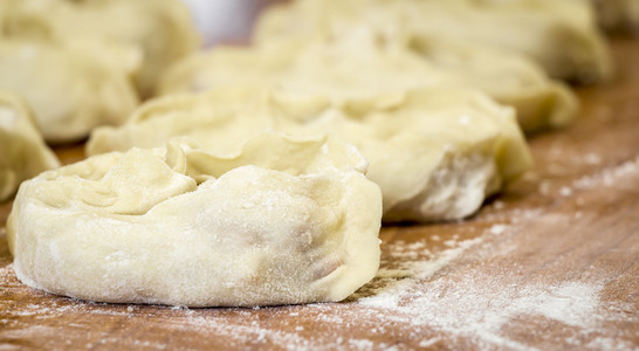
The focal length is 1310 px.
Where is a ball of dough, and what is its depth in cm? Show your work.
Pixel: (200, 226)
Opposite edges: (7, 233), (379, 219)
Span in the image = √((379 - 7)² + (233 - 219)²) = 372 px
Actual span ≈ 6.6 cm
Distance = focal length × actual span / span in the image = 1310 × 6.6 / 372 = 23.2 cm
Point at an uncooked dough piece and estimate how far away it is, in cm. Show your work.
Pixel: (385, 129)
Opposite edges: (97, 129), (529, 160)
Span in the image = √((529 - 97)² + (160 - 129)²) = 433 px
Actual span ≈ 9.6 cm
Distance = focal length × actual span / span in the image = 1310 × 9.6 / 433 = 29.0 cm
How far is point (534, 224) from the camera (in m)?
0.280
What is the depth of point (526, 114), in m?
0.367
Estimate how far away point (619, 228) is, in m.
0.272
